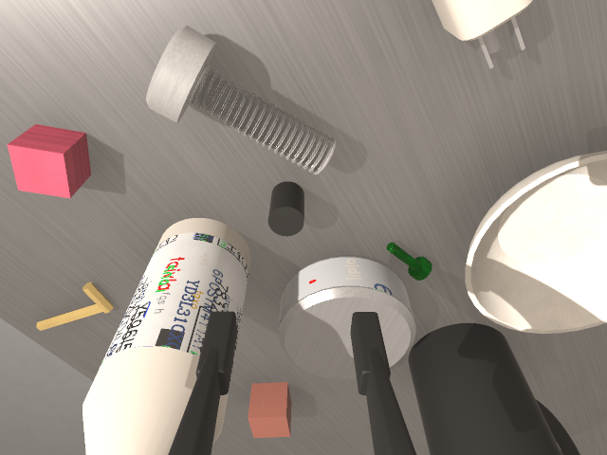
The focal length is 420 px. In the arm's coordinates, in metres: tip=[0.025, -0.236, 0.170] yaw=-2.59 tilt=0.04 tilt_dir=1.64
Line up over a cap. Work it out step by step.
Cap: pixel (286, 209)
Spot straight below the gripper: (299, 173)
Gap right in the image ~ -0.005 m
Gap up in the image ~ -0.006 m
Image right, in the arm's axes = (cos(yaw), sin(yaw)) = (cos(-2.59), sin(-2.59)) = (-0.852, -0.524)
Image up, in the arm's axes = (-sin(yaw), cos(yaw)) = (0.524, -0.852)
Move = gap right * image right + gap up * image up = -0.005 * (-0.852, -0.524) + (-0.006) * (0.524, -0.852) = (0.001, 0.008) m
Target = tip + move = (0.025, -0.236) + (0.001, 0.008) = (0.026, -0.228) m
Distance to move = sqrt(0.001**2 + 0.008**2) = 0.008 m
Lined up before the move (within 0.02 m)? 0.008 < 0.02, so yes
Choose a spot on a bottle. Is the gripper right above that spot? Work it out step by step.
Bottle: pixel (165, 339)
Spot straight below the gripper: (299, 173)
Gap right in the image ~ -0.053 m
Gap up in the image ~ -0.031 m
Image right, in the arm's axes = (cos(yaw), sin(yaw)) = (cos(-2.59), sin(-2.59)) = (-0.852, -0.524)
Image up, in the arm's axes = (-sin(yaw), cos(yaw)) = (0.524, -0.852)
Move = gap right * image right + gap up * image up = -0.053 * (-0.852, -0.524) + (-0.031) * (0.524, -0.852) = (0.029, 0.054) m
Target = tip + move = (0.025, -0.236) + (0.029, 0.054) = (0.054, -0.182) m
Distance to move = sqrt(0.029**2 + 0.054**2) = 0.061 m
Lined up (within 0.02 m)? 0.061 >= 0.02, so no
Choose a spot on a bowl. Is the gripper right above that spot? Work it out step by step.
Bowl: pixel (544, 250)
Spot straight below the gripper: (299, 173)
Gap right in the image ~ 0.149 m
Gap up in the image ~ -0.047 m
Image right, in the arm's axes = (cos(yaw), sin(yaw)) = (cos(-2.59), sin(-2.59)) = (-0.852, -0.524)
Image up, in the arm's axes = (-sin(yaw), cos(yaw)) = (0.524, -0.852)
Move = gap right * image right + gap up * image up = 0.149 * (-0.852, -0.524) + (-0.047) * (0.524, -0.852) = (-0.152, -0.038) m
Target = tip + move = (0.025, -0.236) + (-0.152, -0.038) = (-0.127, -0.274) m
Distance to move = sqrt((-0.152)**2 + (-0.038)**2) = 0.157 m
Lined up (within 0.02 m)? 0.157 >= 0.02, so no
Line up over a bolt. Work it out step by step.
Bolt: pixel (230, 102)
Spot straight below the gripper: (299, 173)
Gap right in the image ~ -0.029 m
Gap up in the image ~ 0.047 m
Image right, in the arm's axes = (cos(yaw), sin(yaw)) = (cos(-2.59), sin(-2.59)) = (-0.852, -0.524)
Image up, in the arm's axes = (-sin(yaw), cos(yaw)) = (0.524, -0.852)
Move = gap right * image right + gap up * image up = -0.029 * (-0.852, -0.524) + 0.047 * (0.524, -0.852) = (0.049, -0.025) m
Target = tip + move = (0.025, -0.236) + (0.049, -0.025) = (0.074, -0.261) m
Distance to move = sqrt(0.049**2 + (-0.025)**2) = 0.055 m
Lined up before the move (within 0.02 m)? 0.055 >= 0.02, so no
